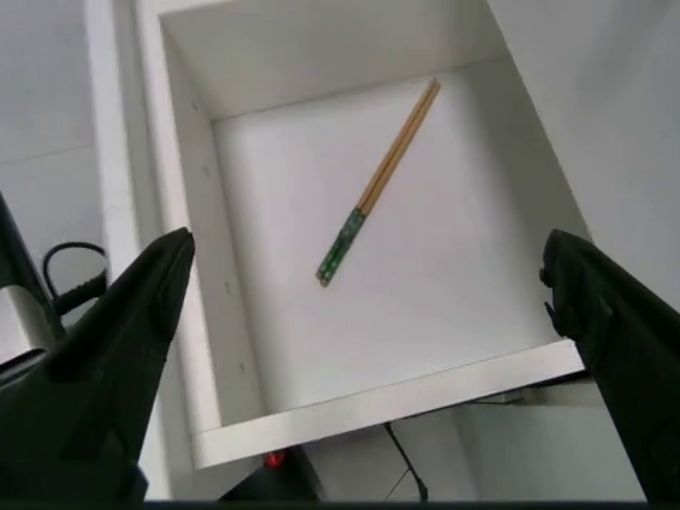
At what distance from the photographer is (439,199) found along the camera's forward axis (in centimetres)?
41.7

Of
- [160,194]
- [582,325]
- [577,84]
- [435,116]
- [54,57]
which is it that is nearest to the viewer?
[582,325]

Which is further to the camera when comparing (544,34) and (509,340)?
(509,340)

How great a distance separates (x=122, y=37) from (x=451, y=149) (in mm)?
282

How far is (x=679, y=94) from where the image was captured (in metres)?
0.164

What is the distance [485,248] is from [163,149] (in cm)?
26.8

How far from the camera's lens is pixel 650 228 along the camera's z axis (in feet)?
0.643

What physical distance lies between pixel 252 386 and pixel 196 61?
0.870 ft

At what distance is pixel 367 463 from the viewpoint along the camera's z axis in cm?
46.8

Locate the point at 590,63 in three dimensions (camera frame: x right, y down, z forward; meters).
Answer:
(0.112, -0.087, 0.207)

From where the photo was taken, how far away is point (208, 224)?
1.063ft

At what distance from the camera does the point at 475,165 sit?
1.393ft

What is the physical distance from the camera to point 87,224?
32.39 inches

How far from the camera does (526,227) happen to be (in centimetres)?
40.3

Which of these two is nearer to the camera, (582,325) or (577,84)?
(582,325)

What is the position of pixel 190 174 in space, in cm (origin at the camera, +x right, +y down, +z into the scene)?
(-9.8, -5.2, 30.0)

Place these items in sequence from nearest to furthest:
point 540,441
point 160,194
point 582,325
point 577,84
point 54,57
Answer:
1. point 582,325
2. point 577,84
3. point 160,194
4. point 540,441
5. point 54,57

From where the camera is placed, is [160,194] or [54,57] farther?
[54,57]

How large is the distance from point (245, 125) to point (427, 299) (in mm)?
241

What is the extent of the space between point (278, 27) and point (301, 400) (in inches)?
11.84

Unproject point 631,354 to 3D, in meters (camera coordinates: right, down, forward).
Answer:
(0.054, 0.019, 0.085)

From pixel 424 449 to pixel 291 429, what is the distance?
43.2 centimetres

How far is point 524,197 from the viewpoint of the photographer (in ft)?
1.351
